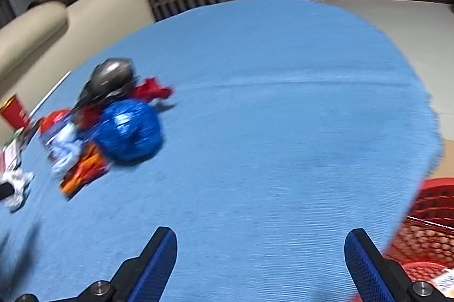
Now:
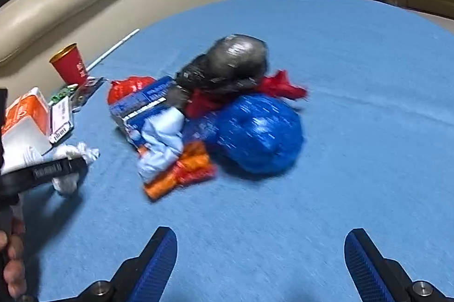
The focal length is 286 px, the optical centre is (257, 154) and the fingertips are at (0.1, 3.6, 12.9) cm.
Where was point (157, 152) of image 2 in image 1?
[62, 157]
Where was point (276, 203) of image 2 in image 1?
[145, 178]
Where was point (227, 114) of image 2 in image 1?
[103, 119]
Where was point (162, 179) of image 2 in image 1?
[71, 178]
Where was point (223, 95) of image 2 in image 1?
[102, 106]
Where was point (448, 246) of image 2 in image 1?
[283, 183]
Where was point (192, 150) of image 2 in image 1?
[89, 152]
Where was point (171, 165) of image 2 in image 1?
[74, 166]
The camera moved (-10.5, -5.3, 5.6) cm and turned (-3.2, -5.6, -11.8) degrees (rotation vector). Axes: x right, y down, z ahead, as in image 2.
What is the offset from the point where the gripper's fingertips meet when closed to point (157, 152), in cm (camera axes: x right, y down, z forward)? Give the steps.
In image 1: (62, 157)
Lens distortion: too large to triangulate
Depth ≈ 23.4 cm
Right of the camera ≈ -8.5 cm
Down from the camera ≈ -0.2 cm
From the fingertips = (right, down, depth) - fingertips = (-8.5, -0.2, 23.4) - (0.1, 3.6, 12.9) = (-8.6, -3.8, 10.5) cm
Between the fingers? no
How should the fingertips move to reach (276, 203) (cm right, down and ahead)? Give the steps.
In image 1: (145, 178)
Lens distortion: too large to triangulate
Depth ≈ 23.4 cm
Right of the camera = (x - centre x) * depth / focal length = (276 - 257) * 23.4 / 286 = 1.6 cm
Down from the camera = (y - centre y) * depth / focal length = (203 - 154) * 23.4 / 286 = 4.0 cm
From the fingertips = (right, down, depth) - fingertips = (1.6, 4.0, 23.4) - (0.1, 3.6, 12.9) = (1.5, 0.4, 10.5) cm
Between the fingers? no
